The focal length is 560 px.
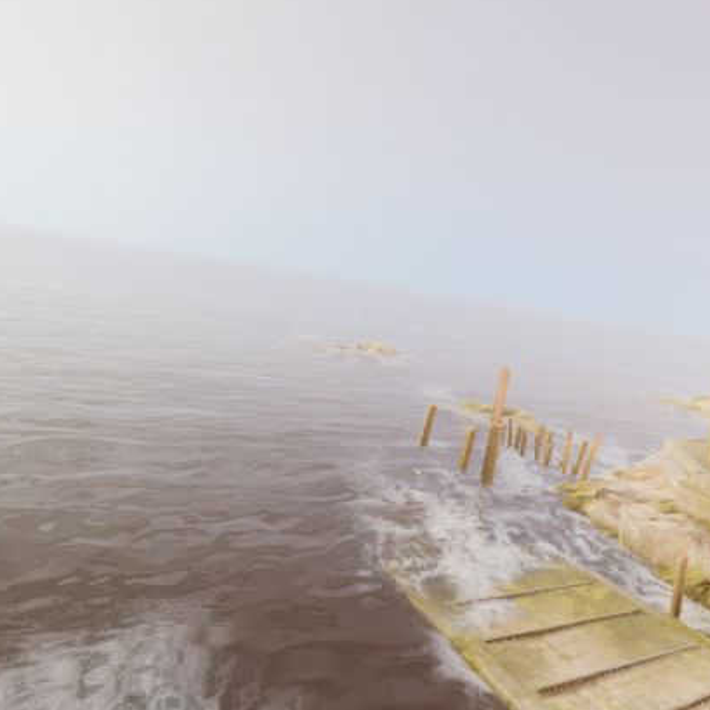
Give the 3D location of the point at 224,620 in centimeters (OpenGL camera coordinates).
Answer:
(-325, -665, -1451)

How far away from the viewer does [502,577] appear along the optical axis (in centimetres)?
1720

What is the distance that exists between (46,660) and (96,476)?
1000 centimetres

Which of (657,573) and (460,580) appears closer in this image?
(460,580)

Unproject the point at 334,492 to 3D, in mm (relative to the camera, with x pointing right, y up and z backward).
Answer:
(-839, -5698, -23694)

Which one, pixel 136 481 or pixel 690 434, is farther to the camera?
pixel 690 434

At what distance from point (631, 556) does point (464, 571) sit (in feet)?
22.8

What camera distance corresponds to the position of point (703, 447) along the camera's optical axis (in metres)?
28.0

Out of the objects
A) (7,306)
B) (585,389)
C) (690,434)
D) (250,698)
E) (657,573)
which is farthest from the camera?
(585,389)

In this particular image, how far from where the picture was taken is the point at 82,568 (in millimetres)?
15767

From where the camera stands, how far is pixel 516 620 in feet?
48.8

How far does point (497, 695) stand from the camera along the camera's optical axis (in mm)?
12076

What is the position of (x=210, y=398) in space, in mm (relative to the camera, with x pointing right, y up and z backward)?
(-9013, -2667, -35405)

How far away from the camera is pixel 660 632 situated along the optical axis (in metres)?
15.1

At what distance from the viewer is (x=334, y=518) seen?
21241 millimetres

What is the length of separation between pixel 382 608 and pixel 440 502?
769 centimetres

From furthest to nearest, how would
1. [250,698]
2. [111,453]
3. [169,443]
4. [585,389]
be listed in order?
1. [585,389]
2. [169,443]
3. [111,453]
4. [250,698]

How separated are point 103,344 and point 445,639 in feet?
136

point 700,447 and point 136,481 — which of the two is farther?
point 700,447

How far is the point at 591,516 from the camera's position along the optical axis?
2215cm

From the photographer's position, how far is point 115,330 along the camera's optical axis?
54.8 metres

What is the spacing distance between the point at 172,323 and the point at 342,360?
73.8 feet

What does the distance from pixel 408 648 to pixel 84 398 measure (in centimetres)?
2391
